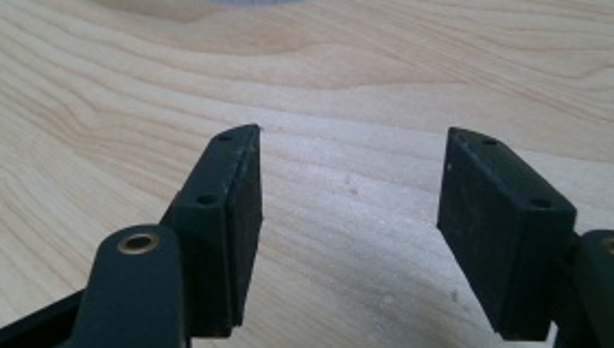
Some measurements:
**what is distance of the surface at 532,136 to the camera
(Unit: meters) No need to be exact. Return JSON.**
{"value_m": 0.15}

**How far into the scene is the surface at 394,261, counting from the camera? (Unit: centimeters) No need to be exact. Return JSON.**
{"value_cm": 13}

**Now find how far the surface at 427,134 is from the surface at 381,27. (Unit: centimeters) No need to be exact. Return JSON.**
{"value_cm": 5}

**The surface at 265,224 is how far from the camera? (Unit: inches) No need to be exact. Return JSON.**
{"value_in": 6}

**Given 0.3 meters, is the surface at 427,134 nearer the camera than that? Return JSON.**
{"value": true}

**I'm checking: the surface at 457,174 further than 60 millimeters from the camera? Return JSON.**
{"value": true}

